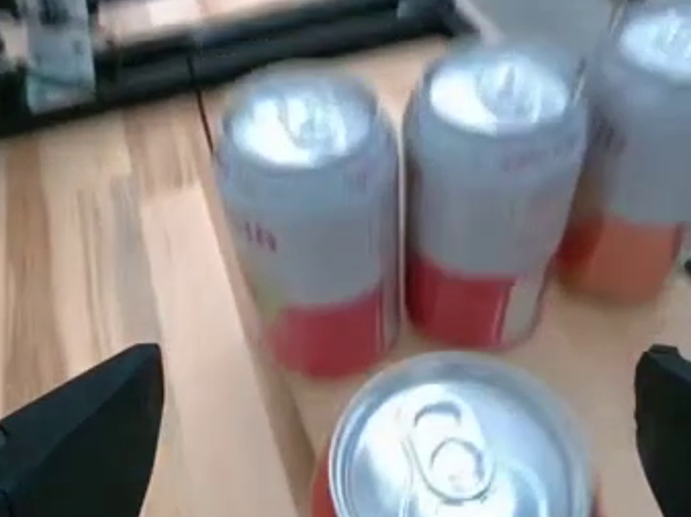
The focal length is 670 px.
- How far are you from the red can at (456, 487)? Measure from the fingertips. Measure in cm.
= 7.0
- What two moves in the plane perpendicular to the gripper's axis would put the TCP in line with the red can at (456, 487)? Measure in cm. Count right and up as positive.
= (1.8, -5.4)
